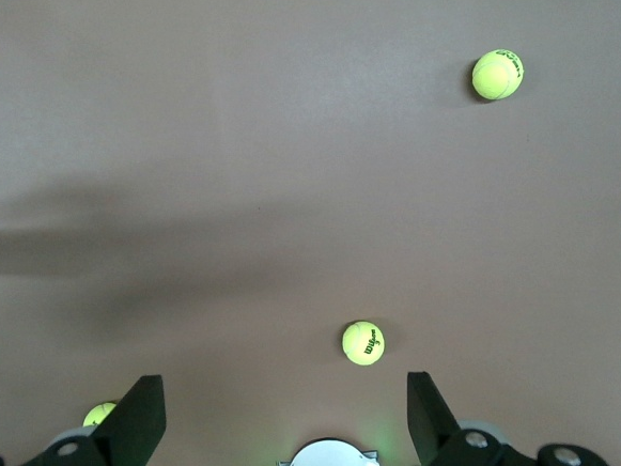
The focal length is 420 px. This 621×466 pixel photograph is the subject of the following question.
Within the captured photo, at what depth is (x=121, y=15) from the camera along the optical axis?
1.932 feet

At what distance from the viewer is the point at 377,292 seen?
0.69m

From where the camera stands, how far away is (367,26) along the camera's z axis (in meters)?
0.59

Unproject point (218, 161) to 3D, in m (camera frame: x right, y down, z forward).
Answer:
(-0.142, -0.110, 0.638)

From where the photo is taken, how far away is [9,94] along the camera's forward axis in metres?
0.61

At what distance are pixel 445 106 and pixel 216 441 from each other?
70.0 centimetres

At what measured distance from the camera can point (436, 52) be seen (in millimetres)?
601

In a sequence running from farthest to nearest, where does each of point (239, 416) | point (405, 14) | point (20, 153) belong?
point (239, 416) > point (20, 153) > point (405, 14)

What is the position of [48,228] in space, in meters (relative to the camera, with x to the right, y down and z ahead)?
(-0.421, -0.008, 0.663)

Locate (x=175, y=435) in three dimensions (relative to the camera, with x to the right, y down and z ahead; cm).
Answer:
(-24.5, 36.9, 75.4)

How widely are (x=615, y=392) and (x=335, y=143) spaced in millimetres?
674

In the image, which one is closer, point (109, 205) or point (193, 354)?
point (109, 205)

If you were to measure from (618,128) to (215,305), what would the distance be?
2.291 feet

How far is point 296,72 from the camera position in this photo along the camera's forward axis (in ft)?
1.99

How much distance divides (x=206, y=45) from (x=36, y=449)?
774mm

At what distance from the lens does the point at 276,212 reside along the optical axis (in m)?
0.66

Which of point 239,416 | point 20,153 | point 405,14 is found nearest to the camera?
point 405,14

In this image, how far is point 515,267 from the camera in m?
0.68

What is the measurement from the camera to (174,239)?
0.67m

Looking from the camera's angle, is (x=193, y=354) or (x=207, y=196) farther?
(x=193, y=354)

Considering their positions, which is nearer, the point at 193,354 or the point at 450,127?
the point at 450,127

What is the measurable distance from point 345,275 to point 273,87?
31.6 cm

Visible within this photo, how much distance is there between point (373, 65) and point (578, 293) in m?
0.51
